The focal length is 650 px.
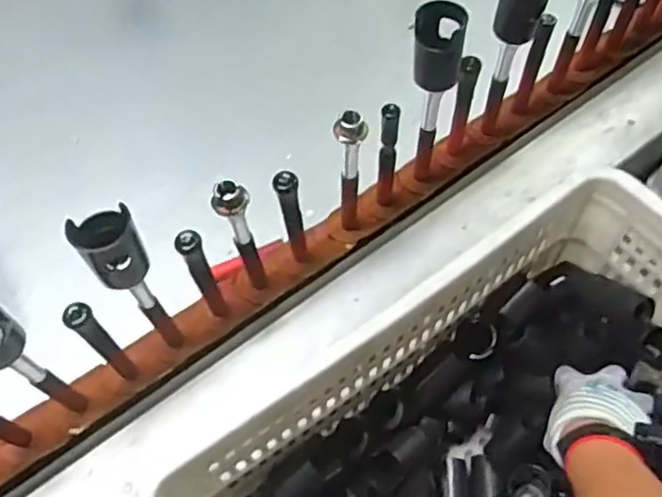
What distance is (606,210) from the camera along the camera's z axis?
0.655 metres

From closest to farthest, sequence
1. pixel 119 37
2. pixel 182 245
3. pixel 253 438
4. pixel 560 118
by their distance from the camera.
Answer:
1. pixel 182 245
2. pixel 253 438
3. pixel 560 118
4. pixel 119 37

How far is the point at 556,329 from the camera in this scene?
0.708 metres

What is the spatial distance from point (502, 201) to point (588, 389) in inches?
8.69

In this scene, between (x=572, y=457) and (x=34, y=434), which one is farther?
(x=34, y=434)

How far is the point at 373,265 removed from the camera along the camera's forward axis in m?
0.712

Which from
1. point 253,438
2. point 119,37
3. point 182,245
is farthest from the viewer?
point 119,37

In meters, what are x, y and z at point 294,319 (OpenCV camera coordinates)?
(-0.038, 0.073, 0.676)

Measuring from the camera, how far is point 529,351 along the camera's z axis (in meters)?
0.716

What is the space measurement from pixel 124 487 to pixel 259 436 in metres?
0.136

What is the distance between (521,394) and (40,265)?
21.75 inches

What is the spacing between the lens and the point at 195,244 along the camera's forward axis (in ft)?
1.752

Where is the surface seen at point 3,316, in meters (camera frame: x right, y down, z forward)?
(-0.221, 0.046, 0.449)

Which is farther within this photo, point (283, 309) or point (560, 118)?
point (560, 118)

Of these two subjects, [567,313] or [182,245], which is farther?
[567,313]

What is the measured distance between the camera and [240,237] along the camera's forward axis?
570 millimetres

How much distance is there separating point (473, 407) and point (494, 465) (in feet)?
0.227

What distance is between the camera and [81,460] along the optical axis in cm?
62.3

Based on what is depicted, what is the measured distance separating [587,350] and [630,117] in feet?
0.985

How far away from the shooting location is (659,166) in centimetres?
82.6

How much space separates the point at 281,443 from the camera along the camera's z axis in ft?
2.039

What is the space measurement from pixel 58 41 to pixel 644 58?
2.577ft

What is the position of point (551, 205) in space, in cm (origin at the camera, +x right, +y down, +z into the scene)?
(20.7, -4.0, 60.5)
